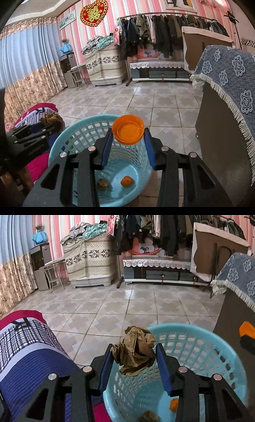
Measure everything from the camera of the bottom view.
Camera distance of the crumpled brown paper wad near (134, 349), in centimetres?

The depth is 11.0 cm.

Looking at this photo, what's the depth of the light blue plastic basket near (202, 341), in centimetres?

22.6 cm or so.

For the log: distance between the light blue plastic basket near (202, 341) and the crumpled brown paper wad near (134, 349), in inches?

~7.8 in

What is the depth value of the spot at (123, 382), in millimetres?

I'd estimate 216 mm.

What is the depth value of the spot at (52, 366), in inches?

Estimated at 6.9 in.

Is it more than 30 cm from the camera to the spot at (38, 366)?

nope

